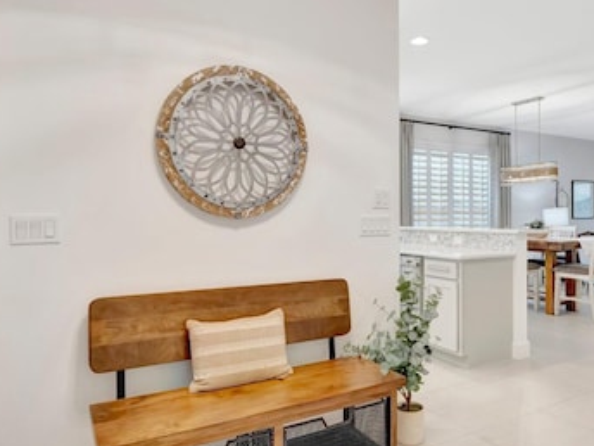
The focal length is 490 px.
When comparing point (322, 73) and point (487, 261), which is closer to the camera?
point (322, 73)

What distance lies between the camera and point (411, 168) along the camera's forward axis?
729 cm

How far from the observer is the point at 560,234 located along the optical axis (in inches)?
284

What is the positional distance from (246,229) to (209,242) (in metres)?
0.19

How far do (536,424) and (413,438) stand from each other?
0.78 m

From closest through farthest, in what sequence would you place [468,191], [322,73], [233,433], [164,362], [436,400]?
[233,433]
[164,362]
[322,73]
[436,400]
[468,191]

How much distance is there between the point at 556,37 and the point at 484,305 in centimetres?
240

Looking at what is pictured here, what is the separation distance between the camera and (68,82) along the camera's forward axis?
2139mm

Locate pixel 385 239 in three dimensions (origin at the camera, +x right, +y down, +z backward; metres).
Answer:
(0.53, 0.09, -2.79)

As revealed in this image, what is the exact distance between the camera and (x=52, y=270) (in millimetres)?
2120

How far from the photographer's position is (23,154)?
2075mm

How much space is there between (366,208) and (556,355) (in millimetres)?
2498

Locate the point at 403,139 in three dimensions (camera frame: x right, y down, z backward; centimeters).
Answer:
(162, -125, -723)

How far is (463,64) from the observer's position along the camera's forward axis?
15.9 feet

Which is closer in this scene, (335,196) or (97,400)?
(97,400)

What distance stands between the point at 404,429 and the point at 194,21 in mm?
2248

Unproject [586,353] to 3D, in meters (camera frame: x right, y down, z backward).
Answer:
(2.52, 1.13, -3.96)

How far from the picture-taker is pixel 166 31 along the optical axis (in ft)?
7.53

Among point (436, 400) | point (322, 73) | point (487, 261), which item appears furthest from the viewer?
point (487, 261)

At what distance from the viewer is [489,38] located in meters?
4.14

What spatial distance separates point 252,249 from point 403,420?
3.88 ft

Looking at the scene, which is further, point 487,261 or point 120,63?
point 487,261

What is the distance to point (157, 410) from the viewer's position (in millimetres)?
1953
